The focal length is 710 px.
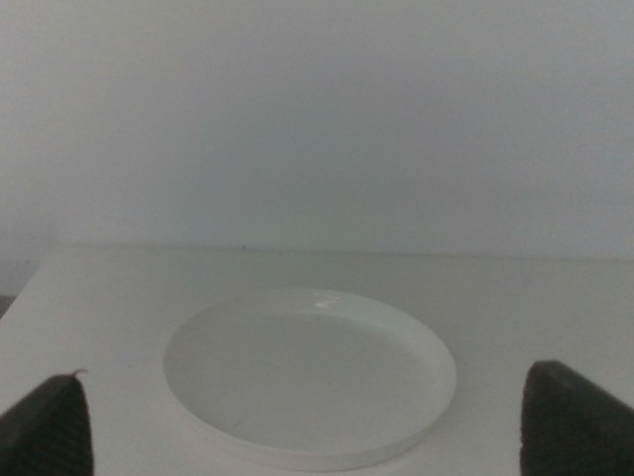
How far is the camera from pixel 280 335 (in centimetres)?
52.3

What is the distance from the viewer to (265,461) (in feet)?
1.286

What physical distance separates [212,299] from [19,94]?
0.239 metres

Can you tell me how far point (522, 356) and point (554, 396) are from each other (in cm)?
42.9

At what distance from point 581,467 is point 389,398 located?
36.6 centimetres

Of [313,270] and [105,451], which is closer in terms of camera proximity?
[105,451]

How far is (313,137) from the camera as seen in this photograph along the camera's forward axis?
61.6cm

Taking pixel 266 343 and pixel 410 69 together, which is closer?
pixel 266 343

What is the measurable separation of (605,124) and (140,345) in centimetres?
42.9

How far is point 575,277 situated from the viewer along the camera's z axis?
642mm

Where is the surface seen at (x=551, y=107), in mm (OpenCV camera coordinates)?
(199, -111, 615)

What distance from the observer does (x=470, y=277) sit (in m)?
0.632

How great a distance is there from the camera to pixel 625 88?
0.611m

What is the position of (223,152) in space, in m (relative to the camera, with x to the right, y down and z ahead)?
(-0.082, -0.075, 0.618)

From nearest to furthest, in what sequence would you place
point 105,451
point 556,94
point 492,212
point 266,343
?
point 105,451
point 266,343
point 556,94
point 492,212

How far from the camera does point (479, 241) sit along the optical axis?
0.665m

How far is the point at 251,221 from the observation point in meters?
0.647

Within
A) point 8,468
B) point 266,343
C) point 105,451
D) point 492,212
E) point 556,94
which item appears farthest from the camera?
point 492,212

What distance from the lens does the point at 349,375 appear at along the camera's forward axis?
48.1 cm

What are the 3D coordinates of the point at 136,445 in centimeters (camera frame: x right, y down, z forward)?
(-10.4, 12.0, 40.5)

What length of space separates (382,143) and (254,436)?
300 mm

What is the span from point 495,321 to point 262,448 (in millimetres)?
250

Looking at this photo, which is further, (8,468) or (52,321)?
(52,321)
